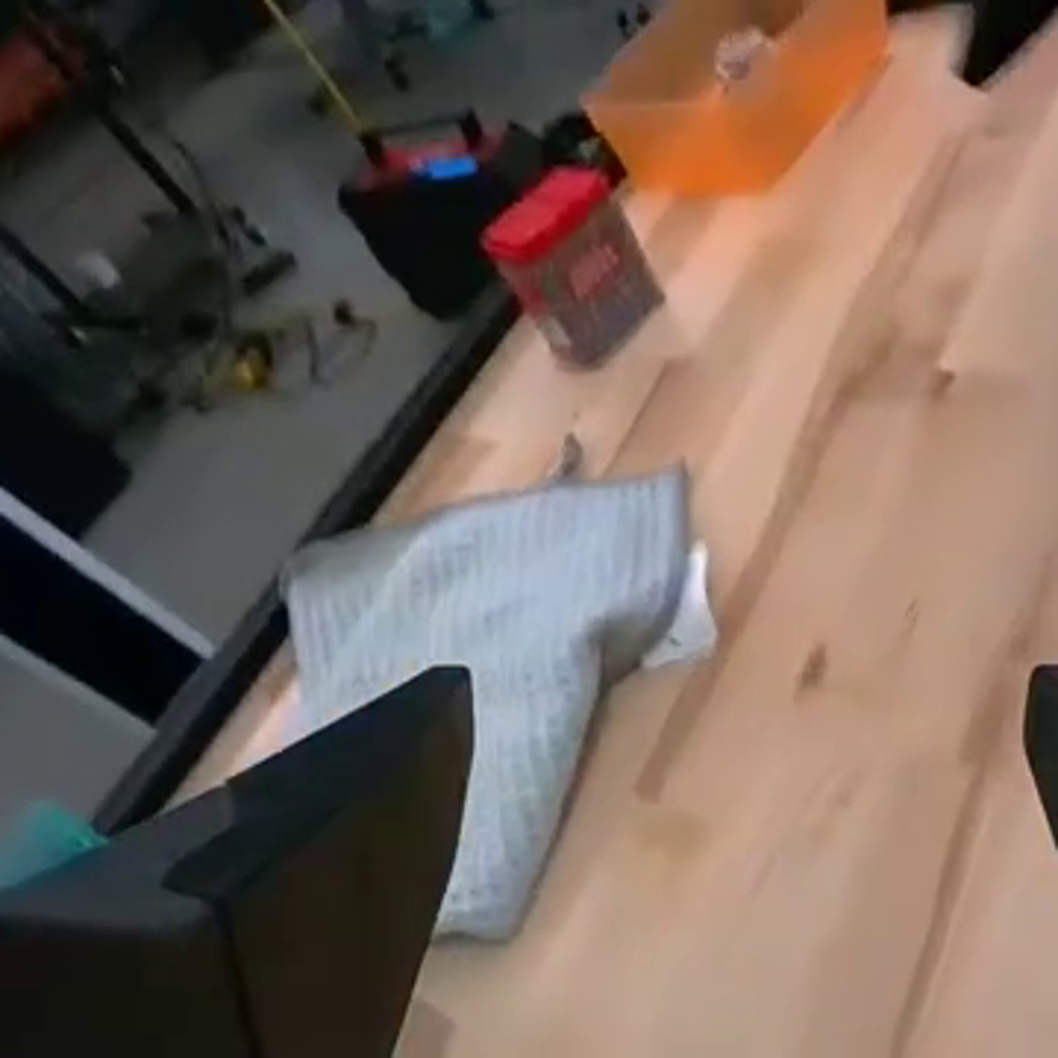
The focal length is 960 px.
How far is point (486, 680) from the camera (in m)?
0.383
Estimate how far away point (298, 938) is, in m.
0.066
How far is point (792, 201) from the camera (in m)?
0.557
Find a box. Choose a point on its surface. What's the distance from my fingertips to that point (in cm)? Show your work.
Where the fingertips would meet: at (755, 705), depth ≈ 11.0 cm
Box: at (706, 136), depth ≈ 55.9 cm
Forward = object depth − fingertip depth = 55.9 − 11.0 = 44.9 cm
Right of the fingertips ≈ 1.3 cm
Down from the fingertips ≈ -25.5 cm
Straight-line distance = √(forward² + right² + down²) = √(44.9² + 1.3² + (-25.5)²) = 51.7 cm
